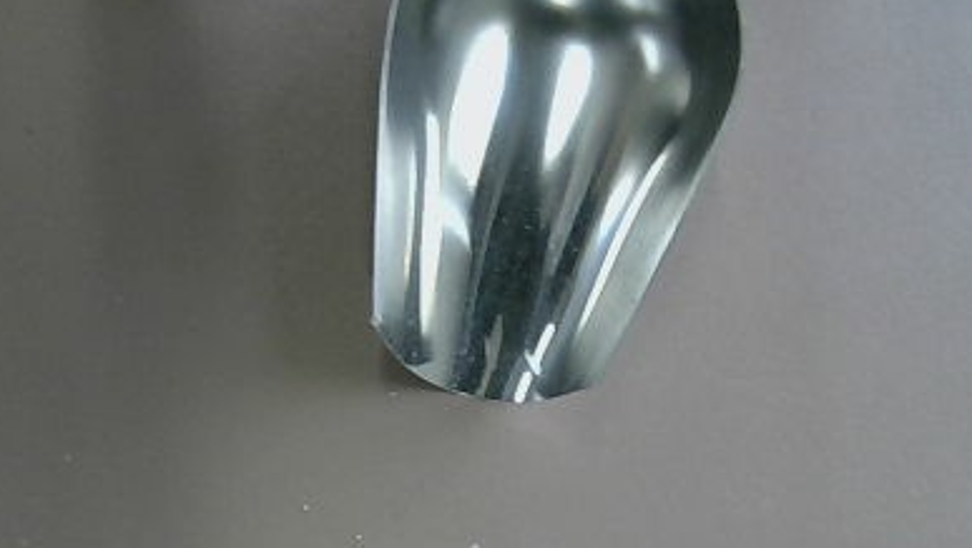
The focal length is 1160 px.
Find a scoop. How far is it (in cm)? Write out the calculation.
Location: (566, 26)
Edge pixels: (382, 106), (712, 139)
Apparent span = √((712 − 382)² + (139 − 106)²) = 332 px
Real span ≈ 9.2 cm
Distance from the camera = focal length × real span / apparent span = 1160 × 9.2 / 332 = 32.1 cm
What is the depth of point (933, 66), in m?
0.363
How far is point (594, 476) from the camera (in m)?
0.359
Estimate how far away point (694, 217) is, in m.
0.360
